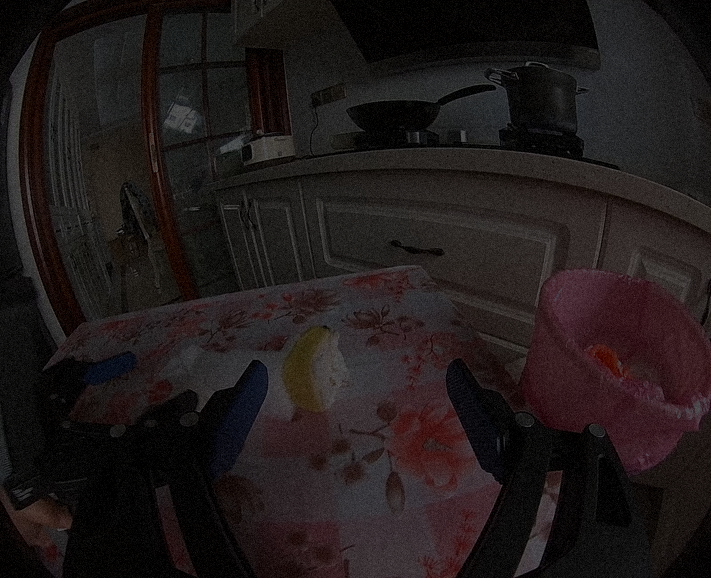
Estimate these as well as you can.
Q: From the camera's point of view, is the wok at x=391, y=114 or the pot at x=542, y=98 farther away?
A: The wok.
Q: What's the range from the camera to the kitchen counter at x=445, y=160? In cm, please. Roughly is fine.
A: About 42 cm.
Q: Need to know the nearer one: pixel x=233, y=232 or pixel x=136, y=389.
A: Pixel x=136, y=389.
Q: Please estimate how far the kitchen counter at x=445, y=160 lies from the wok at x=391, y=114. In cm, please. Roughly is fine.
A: About 38 cm.
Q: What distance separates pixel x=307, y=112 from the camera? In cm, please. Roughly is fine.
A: About 130 cm.
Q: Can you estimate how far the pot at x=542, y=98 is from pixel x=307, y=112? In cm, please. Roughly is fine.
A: About 129 cm.
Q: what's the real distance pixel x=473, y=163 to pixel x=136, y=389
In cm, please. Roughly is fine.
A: About 59 cm.
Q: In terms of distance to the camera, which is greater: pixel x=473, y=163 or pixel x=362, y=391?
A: Pixel x=473, y=163.
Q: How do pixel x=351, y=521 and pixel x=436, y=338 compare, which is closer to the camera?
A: Pixel x=351, y=521.
